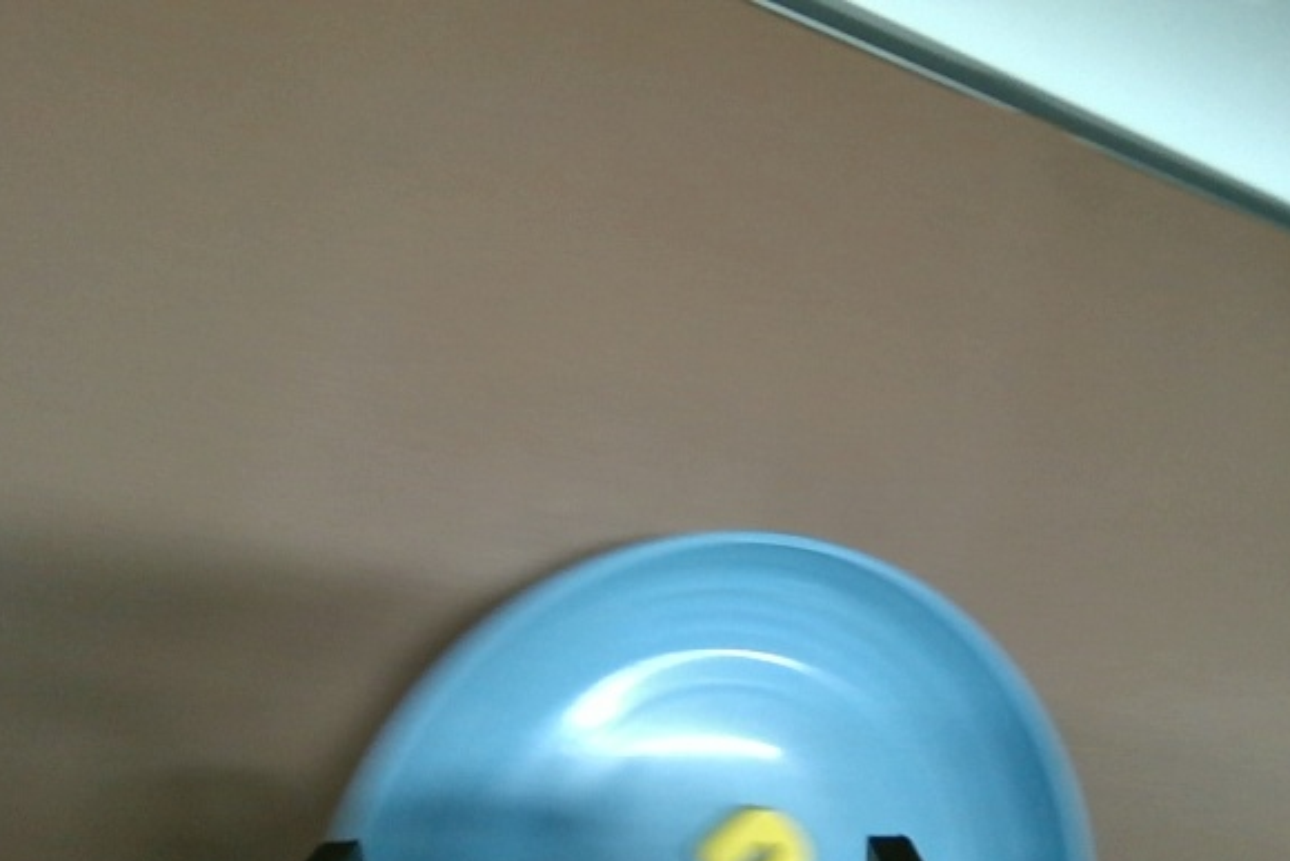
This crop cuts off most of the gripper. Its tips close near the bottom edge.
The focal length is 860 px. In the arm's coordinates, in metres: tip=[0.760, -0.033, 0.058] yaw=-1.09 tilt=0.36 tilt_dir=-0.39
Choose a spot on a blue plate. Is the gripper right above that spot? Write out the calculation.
Blue plate: at (612, 813)
Where the gripper would land: (567, 797)
Error right in the picture ≈ 0.012 m
Error up in the picture ≈ -0.005 m
Picture right, in the arm's axes = (cos(yaw), sin(yaw)) = (cos(-1.09), sin(-1.09)) = (0.462, -0.887)
Picture up, in the arm's axes = (-sin(yaw), cos(yaw)) = (0.887, 0.462)
Move = error right × picture right + error up × picture up = 0.012 × (0.462, -0.887) + (-0.005) × (0.887, 0.462) = (0.001, -0.013) m
Goal = tip + move = (0.760, -0.033) + (0.001, -0.013) = (0.761, -0.046) m
Length of the move = √(0.001² + (-0.013)²) = 0.013 m
Lined up (within 0.02 m)? 0.013 < 0.02, so yes
